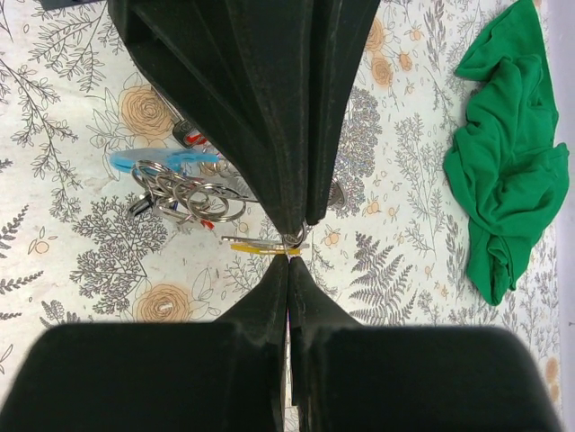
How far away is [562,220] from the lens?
55.5 centimetres

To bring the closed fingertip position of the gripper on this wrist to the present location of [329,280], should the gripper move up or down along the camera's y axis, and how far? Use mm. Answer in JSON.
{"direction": "down", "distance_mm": 38}

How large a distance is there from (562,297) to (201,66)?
0.68m

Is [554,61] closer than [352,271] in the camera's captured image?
No

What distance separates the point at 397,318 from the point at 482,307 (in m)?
0.15

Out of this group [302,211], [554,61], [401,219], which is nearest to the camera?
[302,211]

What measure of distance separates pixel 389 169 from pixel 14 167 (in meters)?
0.32

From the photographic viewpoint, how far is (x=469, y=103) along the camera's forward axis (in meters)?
0.41

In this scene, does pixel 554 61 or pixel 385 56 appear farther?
pixel 554 61

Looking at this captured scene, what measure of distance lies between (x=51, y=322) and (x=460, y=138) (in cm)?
42.2

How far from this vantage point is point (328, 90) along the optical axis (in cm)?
8.8

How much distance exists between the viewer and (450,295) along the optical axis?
0.42 meters

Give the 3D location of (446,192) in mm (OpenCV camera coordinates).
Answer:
(185, -33, 415)

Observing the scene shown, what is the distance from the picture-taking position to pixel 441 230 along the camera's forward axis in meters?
0.41

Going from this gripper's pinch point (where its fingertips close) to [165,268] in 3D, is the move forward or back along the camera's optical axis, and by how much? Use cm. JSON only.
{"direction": "forward", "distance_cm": 11.1}

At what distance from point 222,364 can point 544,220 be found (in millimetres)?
494

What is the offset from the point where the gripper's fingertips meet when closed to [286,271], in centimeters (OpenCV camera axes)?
(-0.1, -0.1, -2.8)

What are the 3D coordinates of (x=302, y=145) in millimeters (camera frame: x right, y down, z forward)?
(3, -20, 94)

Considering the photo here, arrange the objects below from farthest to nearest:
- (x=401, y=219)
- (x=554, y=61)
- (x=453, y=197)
1. (x=554, y=61)
2. (x=453, y=197)
3. (x=401, y=219)

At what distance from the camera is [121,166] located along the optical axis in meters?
0.24

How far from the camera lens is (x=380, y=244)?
14.35 inches

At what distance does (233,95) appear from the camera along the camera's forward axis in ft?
0.31

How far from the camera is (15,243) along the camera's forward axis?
216 millimetres

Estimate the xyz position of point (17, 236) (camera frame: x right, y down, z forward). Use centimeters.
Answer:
(-17.0, 1.0, 21.6)

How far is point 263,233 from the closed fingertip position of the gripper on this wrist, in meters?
0.15

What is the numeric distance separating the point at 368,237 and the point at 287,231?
0.823ft

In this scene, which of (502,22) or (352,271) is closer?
(352,271)
